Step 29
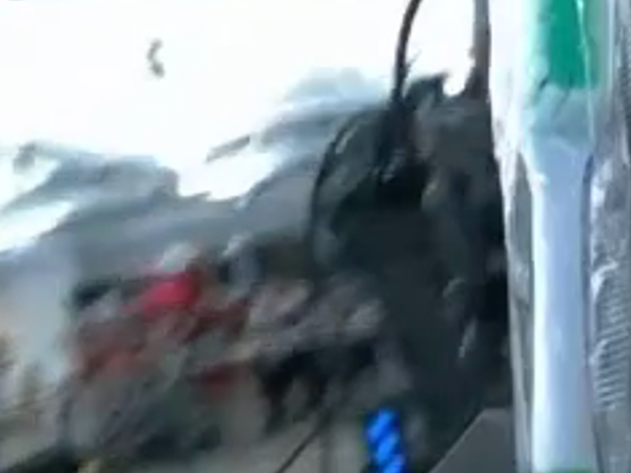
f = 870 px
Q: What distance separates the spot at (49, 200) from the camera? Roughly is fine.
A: From the lens, the spot at (49, 200) is about 15 ft away.
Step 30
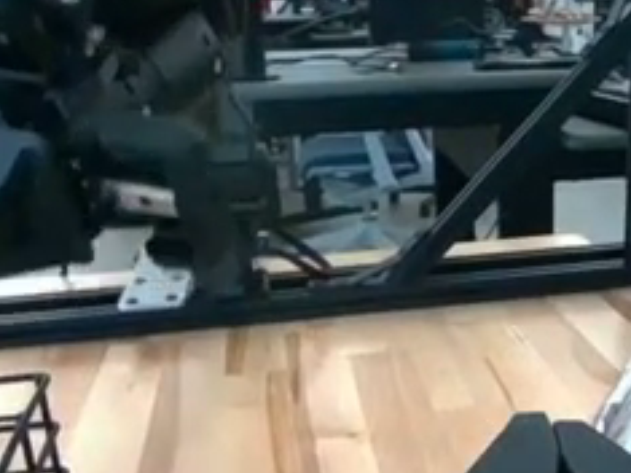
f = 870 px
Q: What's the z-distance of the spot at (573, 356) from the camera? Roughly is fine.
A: From the viewpoint of this photo, the spot at (573, 356) is 2 ft away.
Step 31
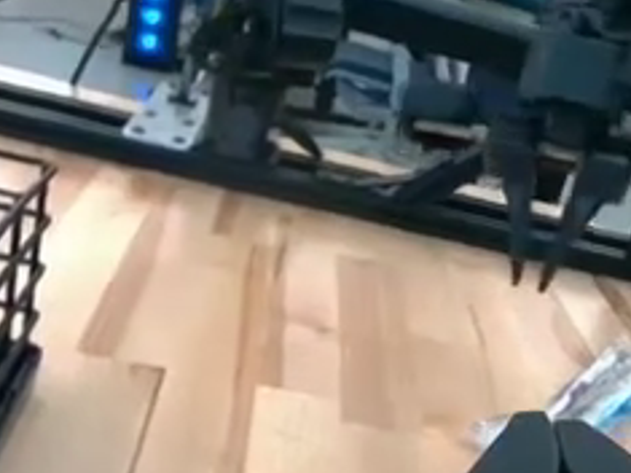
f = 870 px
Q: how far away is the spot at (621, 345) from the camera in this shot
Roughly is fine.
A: In camera coordinates, the spot at (621, 345) has a depth of 2 ft.
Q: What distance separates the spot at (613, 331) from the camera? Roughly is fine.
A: The distance between the lens and the spot at (613, 331) is 2 ft.
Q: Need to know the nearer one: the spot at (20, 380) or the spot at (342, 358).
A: Between the spot at (20, 380) and the spot at (342, 358), the one more in the foreground is the spot at (20, 380).
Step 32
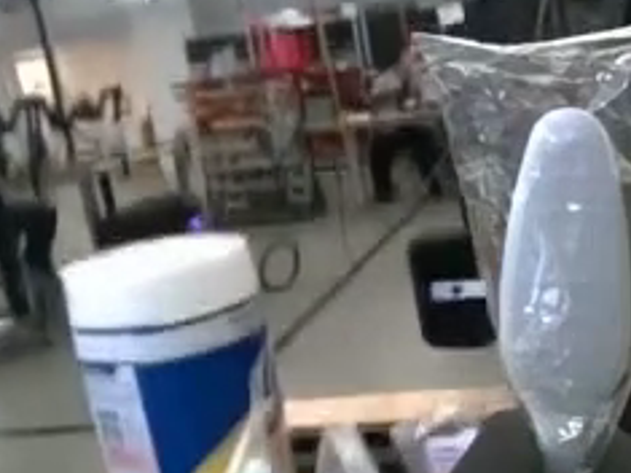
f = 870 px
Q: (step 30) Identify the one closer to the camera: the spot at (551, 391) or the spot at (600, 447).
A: Looking at the spot at (551, 391) and the spot at (600, 447), what sits nearer the lens is the spot at (600, 447).
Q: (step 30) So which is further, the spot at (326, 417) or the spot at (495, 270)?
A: Ranking the spot at (326, 417) and the spot at (495, 270) by depth, the farther comes out as the spot at (495, 270).
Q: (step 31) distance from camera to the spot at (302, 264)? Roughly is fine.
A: The spot at (302, 264) is at a depth of 2 ft.
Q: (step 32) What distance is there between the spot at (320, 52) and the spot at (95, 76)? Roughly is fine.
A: The actual distance between the spot at (320, 52) and the spot at (95, 76) is close to 4 ft.
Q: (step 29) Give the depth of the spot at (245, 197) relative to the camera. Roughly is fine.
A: The camera is separated from the spot at (245, 197) by 14 ft.
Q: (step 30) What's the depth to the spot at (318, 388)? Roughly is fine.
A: The spot at (318, 388) lies at roughly 2 ft from the camera.
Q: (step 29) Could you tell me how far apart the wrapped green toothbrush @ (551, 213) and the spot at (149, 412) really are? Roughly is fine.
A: In the real scene, the wrapped green toothbrush @ (551, 213) and the spot at (149, 412) are separated by 14 ft, point to point.
